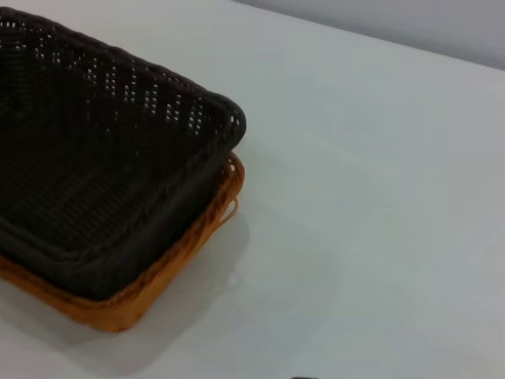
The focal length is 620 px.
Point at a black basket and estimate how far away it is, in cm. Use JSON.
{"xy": [66, 165], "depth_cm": 60.4}
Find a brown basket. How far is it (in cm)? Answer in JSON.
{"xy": [118, 306], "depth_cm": 45.2}
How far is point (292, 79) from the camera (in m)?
0.720
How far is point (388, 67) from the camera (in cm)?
73.6
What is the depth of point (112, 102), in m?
0.569
